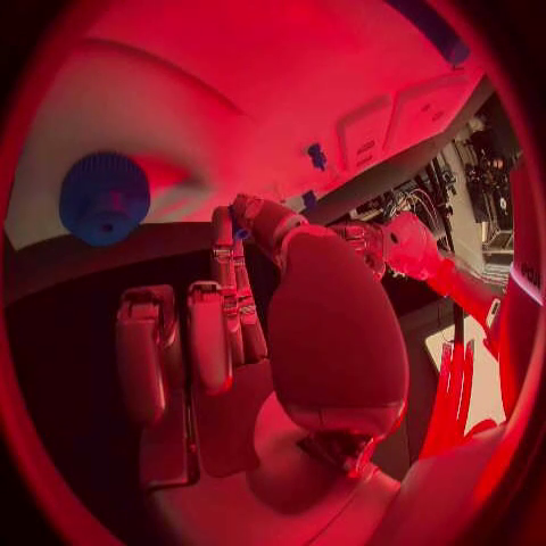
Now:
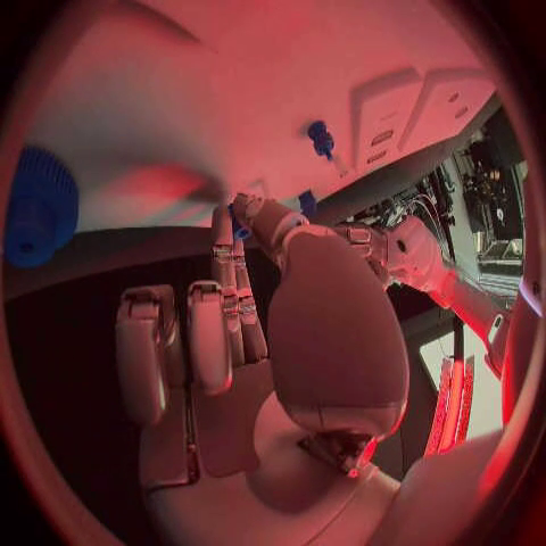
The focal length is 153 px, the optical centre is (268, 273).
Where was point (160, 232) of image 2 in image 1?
[194, 228]
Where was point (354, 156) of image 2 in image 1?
[343, 164]
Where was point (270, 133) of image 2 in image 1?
[280, 157]
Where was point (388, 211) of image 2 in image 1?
[391, 202]
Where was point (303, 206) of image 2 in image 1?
[305, 203]
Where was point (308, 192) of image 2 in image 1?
[310, 192]
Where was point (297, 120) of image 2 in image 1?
[299, 146]
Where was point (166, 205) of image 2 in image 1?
[205, 206]
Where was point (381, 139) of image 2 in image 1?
[366, 148]
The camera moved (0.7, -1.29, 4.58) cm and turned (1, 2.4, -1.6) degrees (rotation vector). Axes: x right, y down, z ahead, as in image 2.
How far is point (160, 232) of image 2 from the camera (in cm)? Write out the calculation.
Match in image 1: (194, 228)
Lens distortion: too large to triangulate
Depth ≈ 13.1 cm
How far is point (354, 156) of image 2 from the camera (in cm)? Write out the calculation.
Match in image 1: (343, 164)
Lens distortion: too large to triangulate
Depth ≈ 13.1 cm
